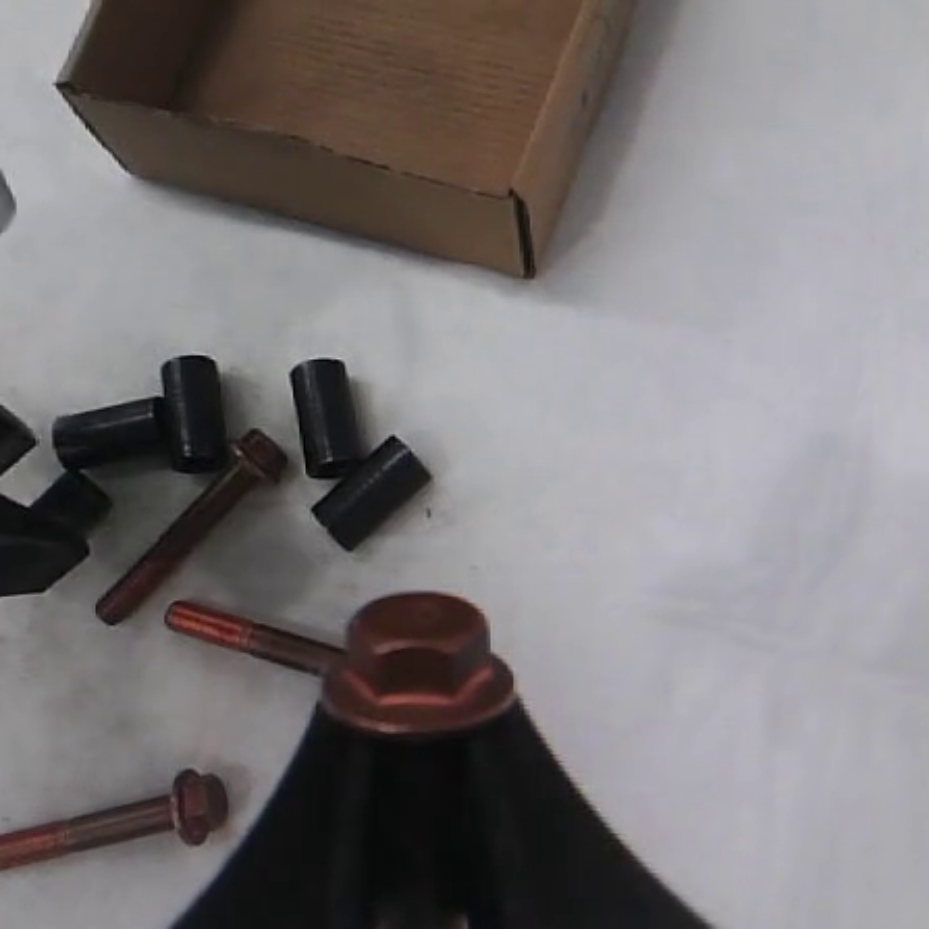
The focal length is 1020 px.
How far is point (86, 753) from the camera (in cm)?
30.9
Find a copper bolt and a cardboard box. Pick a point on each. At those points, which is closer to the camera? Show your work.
Copper bolt: at (420, 661), depth ≈ 9.7 cm
Cardboard box: at (300, 175), depth ≈ 30.8 cm
Depths: 9.7 < 30.8
Answer: copper bolt
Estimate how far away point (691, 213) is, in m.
0.320
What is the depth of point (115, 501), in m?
0.326
